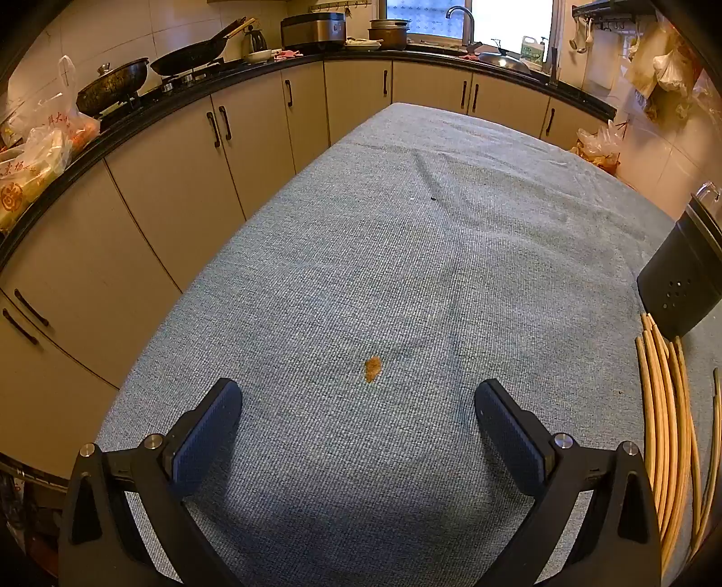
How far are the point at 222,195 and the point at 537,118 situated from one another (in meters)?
1.355

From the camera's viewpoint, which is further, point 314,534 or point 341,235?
point 341,235

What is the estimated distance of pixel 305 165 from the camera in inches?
49.83

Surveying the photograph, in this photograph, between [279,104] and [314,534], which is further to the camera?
[279,104]

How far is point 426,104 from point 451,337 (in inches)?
52.61

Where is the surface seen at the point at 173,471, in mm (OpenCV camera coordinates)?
(-52, 47, 53)

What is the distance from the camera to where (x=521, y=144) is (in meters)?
0.296

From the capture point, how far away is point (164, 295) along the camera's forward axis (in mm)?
707

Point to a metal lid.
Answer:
(503,59)

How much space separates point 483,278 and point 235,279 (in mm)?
141

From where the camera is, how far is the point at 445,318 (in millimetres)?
132

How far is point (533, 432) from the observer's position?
0.221ft

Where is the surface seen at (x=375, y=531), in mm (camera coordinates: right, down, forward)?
(6, 86, 77)

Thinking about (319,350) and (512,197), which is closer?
(319,350)

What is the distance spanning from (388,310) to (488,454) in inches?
3.23

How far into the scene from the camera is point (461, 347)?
123mm

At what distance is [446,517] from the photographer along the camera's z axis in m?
0.079

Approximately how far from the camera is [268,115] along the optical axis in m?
0.860

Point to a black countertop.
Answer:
(280, 65)
